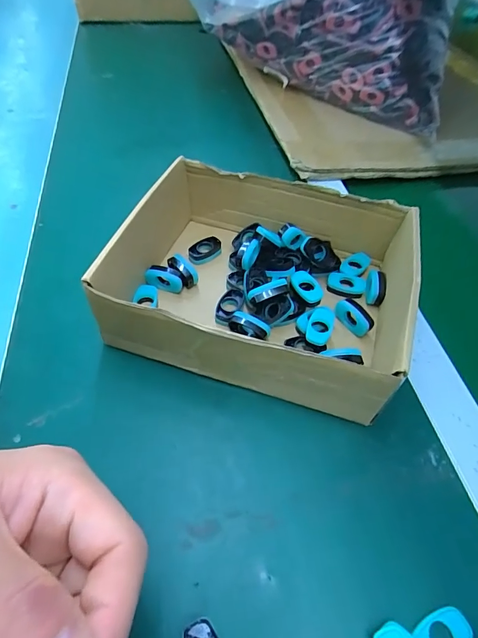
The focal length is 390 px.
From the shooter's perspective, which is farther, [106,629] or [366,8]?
[366,8]

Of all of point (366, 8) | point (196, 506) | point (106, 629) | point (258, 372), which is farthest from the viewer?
point (366, 8)

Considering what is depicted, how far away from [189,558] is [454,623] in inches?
5.53

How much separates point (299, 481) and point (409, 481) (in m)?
0.071

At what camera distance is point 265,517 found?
227 millimetres

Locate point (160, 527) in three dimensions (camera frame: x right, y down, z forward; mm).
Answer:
(-45, 120, 222)

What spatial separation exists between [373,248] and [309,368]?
17.0cm

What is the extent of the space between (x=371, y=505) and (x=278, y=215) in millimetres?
249

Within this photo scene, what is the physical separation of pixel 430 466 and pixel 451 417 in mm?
43

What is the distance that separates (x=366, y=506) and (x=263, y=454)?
0.224ft

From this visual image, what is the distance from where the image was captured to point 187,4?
712 millimetres

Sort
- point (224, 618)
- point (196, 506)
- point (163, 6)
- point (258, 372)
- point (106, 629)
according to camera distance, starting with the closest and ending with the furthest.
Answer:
point (106, 629)
point (224, 618)
point (196, 506)
point (258, 372)
point (163, 6)

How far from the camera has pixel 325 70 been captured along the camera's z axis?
1.728ft

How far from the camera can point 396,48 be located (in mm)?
480

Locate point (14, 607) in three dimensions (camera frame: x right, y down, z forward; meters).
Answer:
(-0.056, 0.072, 0.097)

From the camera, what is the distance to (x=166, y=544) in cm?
21.7

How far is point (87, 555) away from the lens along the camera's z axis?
12.4 cm

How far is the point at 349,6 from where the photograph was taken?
45.9 centimetres

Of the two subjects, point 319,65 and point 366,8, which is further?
point 319,65

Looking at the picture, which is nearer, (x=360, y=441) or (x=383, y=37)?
(x=360, y=441)

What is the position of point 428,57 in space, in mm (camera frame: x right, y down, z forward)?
(236, -327, 483)

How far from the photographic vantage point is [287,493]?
235mm

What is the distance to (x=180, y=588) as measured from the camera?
8.09 inches
